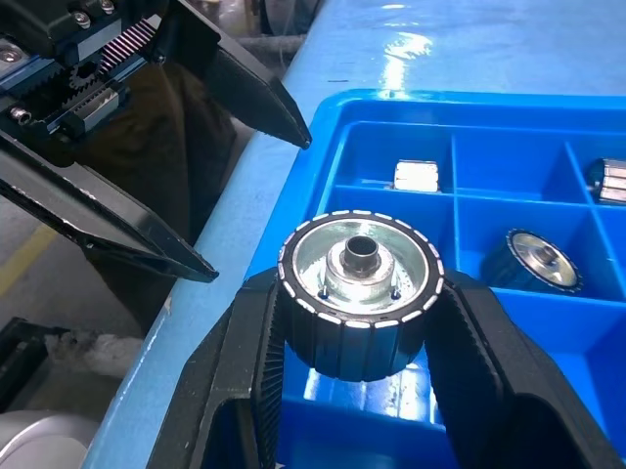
1. From this vantage point, how far off is the spot at (x=347, y=309)? A rough figure will do. Answer in a sentence.
Its depth is about 8 centimetres.
2. Please tell me the depth of the spot at (x=254, y=221) as seen from the camera. A rough figure will do. Answer in a sentence.
It's about 23 centimetres away.
3. nearer the camera? the spot at (x=265, y=167) or the spot at (x=372, y=69)
Answer in a sentence.
I'd say the spot at (x=265, y=167).
4. Distance of the spot at (x=265, y=167) relative to the spot at (x=372, y=69)? A rough figure will do. Tell me briefly.
approx 18 centimetres
5. i need the depth for the spot at (x=447, y=65)
A rough figure will do. Answer in a sentence.
It's 36 centimetres away.
6. Of the spot at (x=320, y=22) and the spot at (x=505, y=56), which has the smaller depth? Answer in a sentence.
The spot at (x=505, y=56) is closer.
7. Could you tell me how far apart the spot at (x=254, y=221) and the spot at (x=447, y=65) really are? A rough figure will do. Answer in a sentence.
It comes to 26 centimetres.
